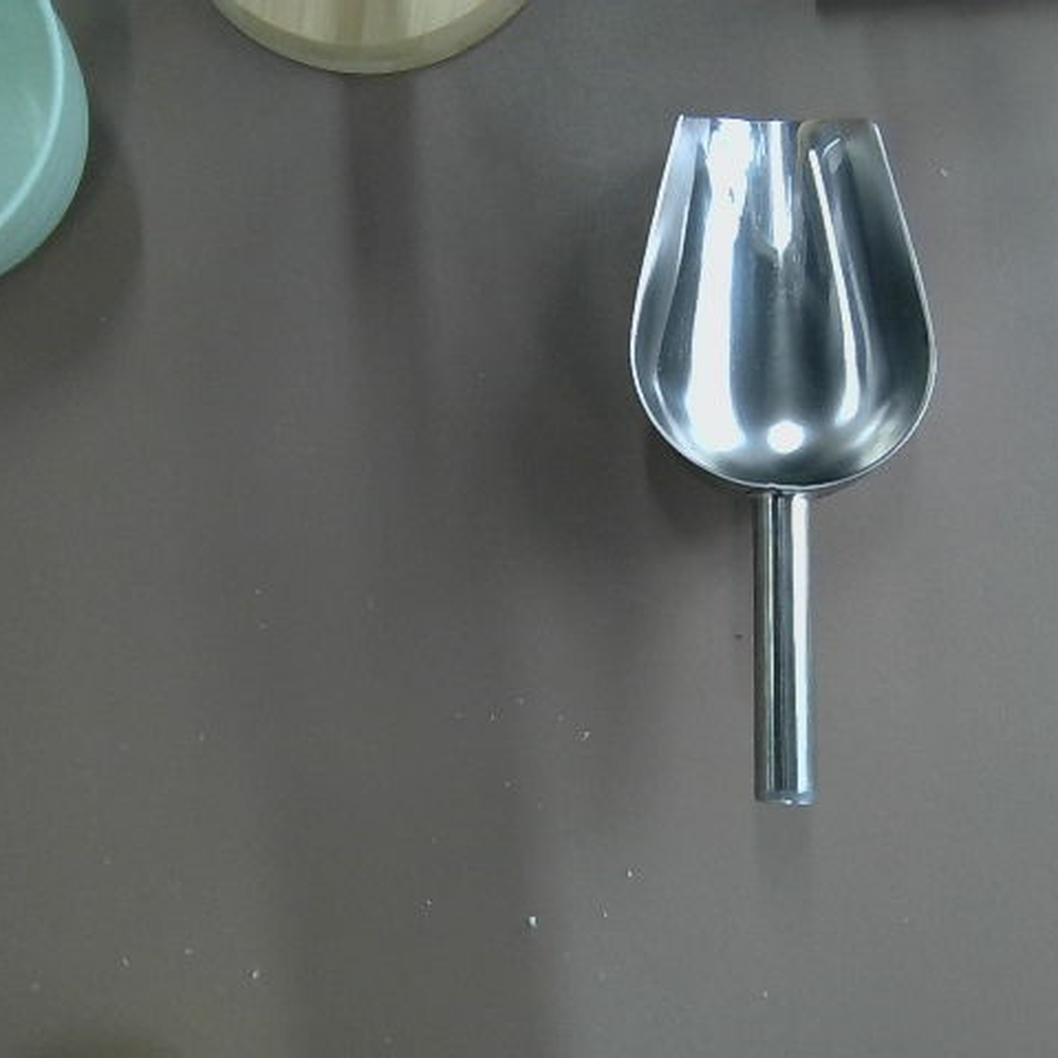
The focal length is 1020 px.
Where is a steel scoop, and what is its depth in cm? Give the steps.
Pixel: (785, 397)
Opposite edges: (783, 122), (783, 803)
Size in the image = 803 − 122 = 681 px
Actual size ≈ 23.4 cm
Depth = focal length × actual size / size in the image = 1020 × 23.4 / 681 = 35.0 cm
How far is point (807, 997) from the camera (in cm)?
35.0
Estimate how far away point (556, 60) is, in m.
0.378
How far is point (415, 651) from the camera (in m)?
0.361
